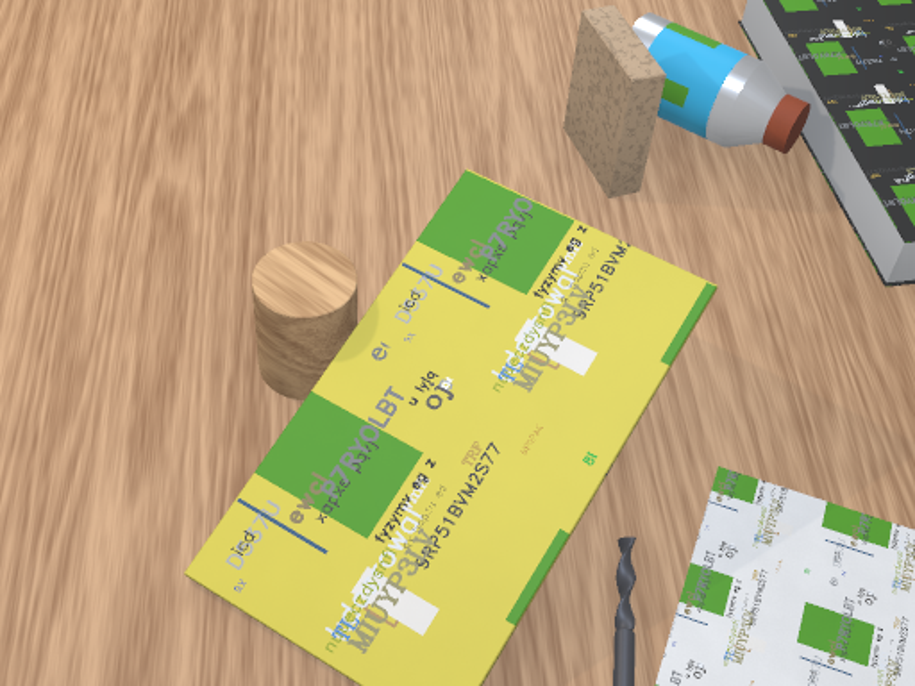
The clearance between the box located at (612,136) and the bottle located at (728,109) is 13 millimeters.
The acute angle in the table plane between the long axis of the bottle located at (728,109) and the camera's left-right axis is 35°.
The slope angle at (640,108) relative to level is 90°.
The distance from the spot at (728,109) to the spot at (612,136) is 72 millimeters.
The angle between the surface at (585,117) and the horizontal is 90°.
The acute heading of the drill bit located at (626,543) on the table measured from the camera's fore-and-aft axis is 2°.
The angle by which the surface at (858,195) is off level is 90°.
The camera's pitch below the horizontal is 49°.
